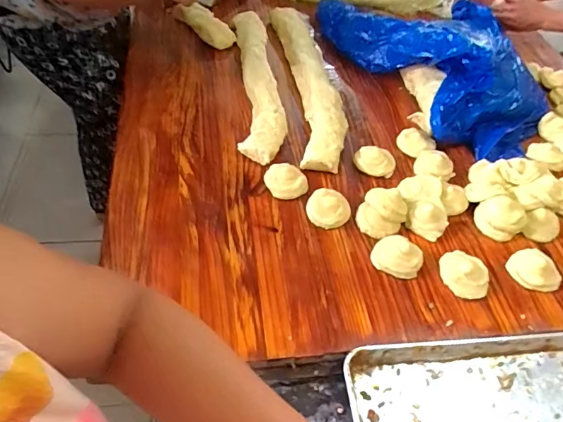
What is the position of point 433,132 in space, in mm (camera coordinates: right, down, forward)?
(335, -172, 999)

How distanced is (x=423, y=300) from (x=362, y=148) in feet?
1.191

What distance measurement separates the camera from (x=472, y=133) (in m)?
1.011

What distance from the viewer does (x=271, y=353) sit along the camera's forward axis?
67.8 cm

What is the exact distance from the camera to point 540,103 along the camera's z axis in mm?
1091

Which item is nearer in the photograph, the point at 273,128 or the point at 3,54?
the point at 273,128

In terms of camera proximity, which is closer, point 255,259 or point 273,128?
point 255,259

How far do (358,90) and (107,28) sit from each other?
1.995ft

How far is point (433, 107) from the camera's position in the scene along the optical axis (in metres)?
1.002

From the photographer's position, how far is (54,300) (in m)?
0.293

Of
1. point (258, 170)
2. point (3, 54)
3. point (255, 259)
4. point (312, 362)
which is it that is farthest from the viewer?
point (3, 54)

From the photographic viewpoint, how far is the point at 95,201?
1.664 meters

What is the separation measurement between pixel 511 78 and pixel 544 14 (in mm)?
421

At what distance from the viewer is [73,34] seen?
103.1 centimetres

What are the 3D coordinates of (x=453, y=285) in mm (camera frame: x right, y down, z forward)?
(291, 126, 764)

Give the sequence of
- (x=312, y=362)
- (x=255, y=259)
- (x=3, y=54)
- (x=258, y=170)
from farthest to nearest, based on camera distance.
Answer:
(x=3, y=54)
(x=258, y=170)
(x=255, y=259)
(x=312, y=362)

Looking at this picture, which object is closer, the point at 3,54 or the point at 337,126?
the point at 337,126

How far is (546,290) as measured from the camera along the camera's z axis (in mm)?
782

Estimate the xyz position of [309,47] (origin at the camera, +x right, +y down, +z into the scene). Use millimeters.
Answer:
(76, -441, 1238)

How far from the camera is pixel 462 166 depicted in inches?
39.25

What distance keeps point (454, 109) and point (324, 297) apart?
53.6 cm

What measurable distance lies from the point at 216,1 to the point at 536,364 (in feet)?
4.208

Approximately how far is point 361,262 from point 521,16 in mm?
1043
